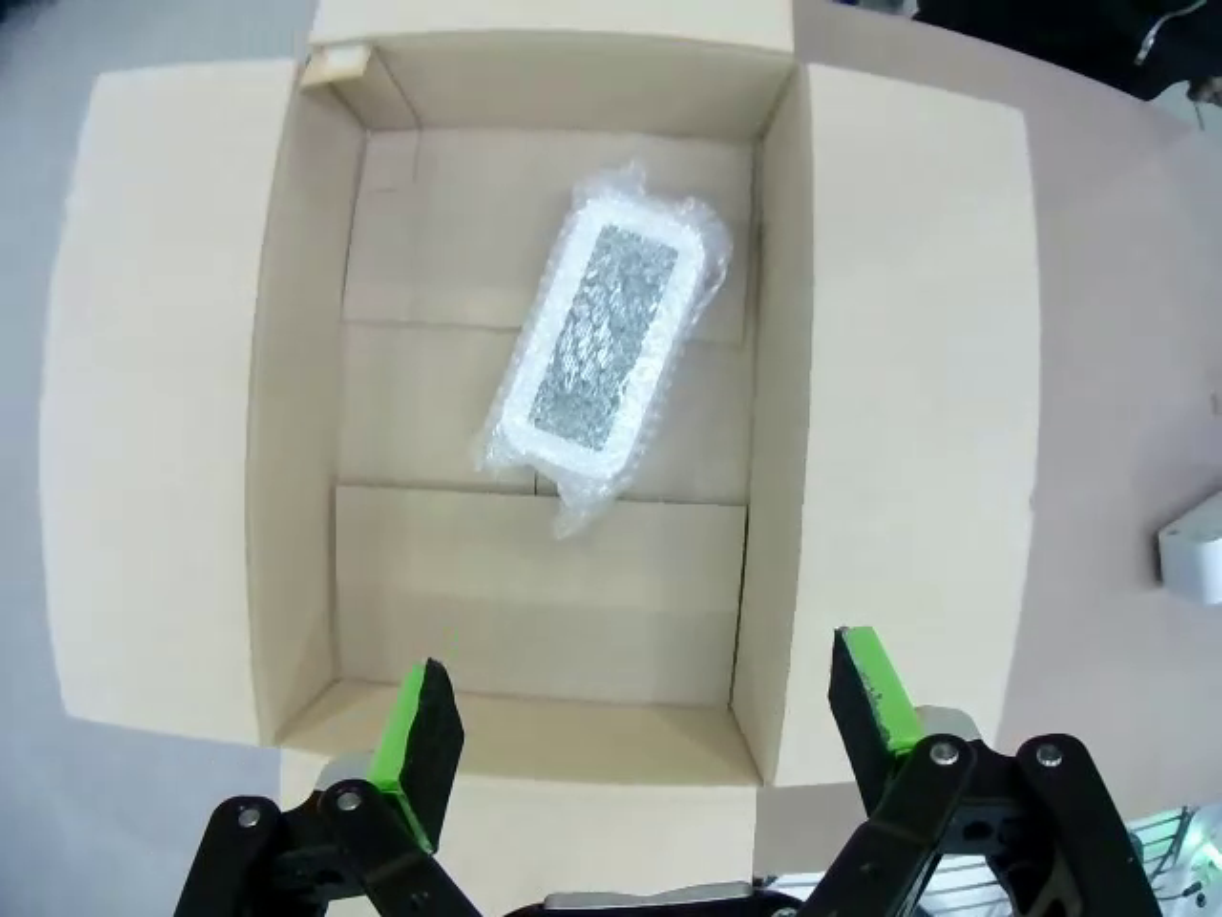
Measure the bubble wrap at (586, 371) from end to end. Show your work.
Physical size ≈ 15.4 cm
Opposite edges: (541, 473), (665, 200)
Size in pixels = √((665 − 541)² + (473 − 200)²) = 300 px
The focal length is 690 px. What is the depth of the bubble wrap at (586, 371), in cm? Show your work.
Depth = focal length × physical size ÷ size in pixels = 690 × 15.4 ÷ 300 = 35.4 cm
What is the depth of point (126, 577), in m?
0.283
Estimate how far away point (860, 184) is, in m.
0.282
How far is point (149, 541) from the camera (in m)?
0.285
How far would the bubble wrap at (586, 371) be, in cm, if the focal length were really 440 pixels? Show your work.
Depth = focal length × physical size ÷ size in pixels = 440 × 15.4 ÷ 300 = 22.6 cm
